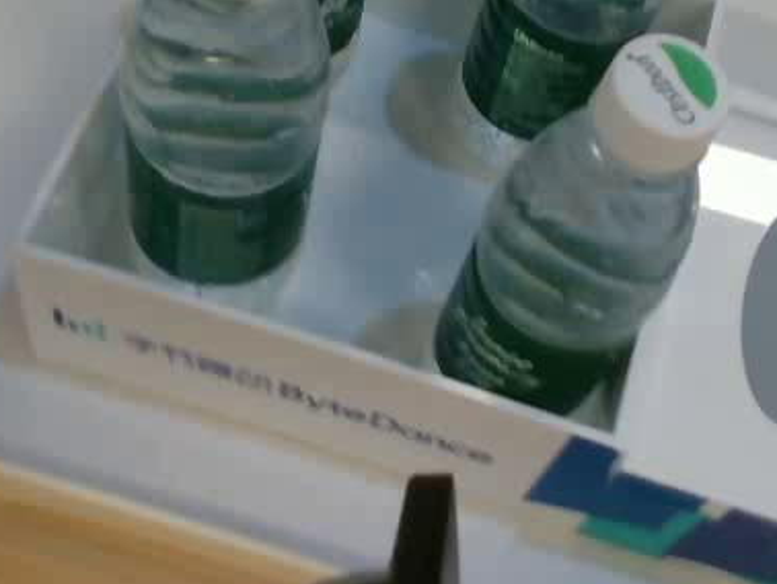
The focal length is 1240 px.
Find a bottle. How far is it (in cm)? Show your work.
Pixel: (582, 241)
Edge pixels: (505, 181), (680, 257)
Span in the image = sqrt((680 - 505)^2 + (257 - 181)^2) = 191 px
Physical span: about 5.3 cm
Distance = focal length * physical span / span in the image = 1240 * 5.3 / 191 = 34.4 cm
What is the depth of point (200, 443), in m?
0.434
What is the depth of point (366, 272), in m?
0.476
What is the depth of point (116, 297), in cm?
37.7
